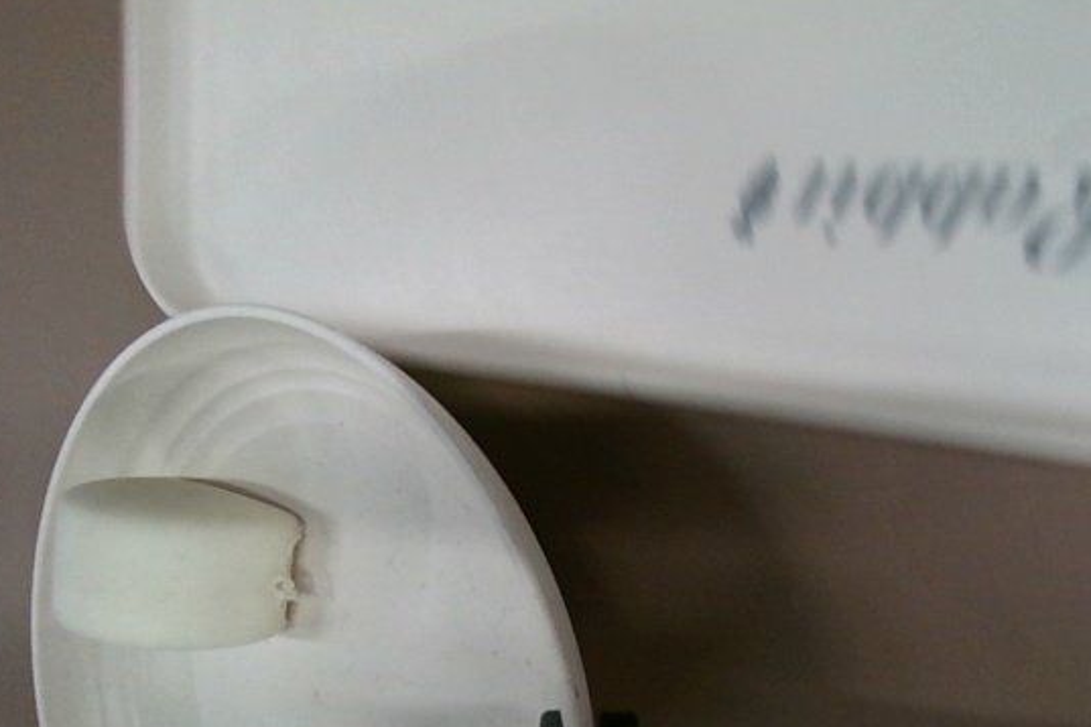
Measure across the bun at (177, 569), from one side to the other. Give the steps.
Actual span: about 4.0 cm
Edges: (177, 478), (177, 648)
Apparent span = 648 - 478 = 170 px
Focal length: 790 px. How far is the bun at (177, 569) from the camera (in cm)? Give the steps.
Depth = focal length * actual span / apparent span = 790 * 4.0 / 170 = 18.6 cm
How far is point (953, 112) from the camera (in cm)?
15.7
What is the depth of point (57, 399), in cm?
27.9
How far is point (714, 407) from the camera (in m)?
0.186
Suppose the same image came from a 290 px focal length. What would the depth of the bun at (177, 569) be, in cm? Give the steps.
Depth = focal length * actual span / apparent span = 290 * 4.0 / 170 = 6.8 cm
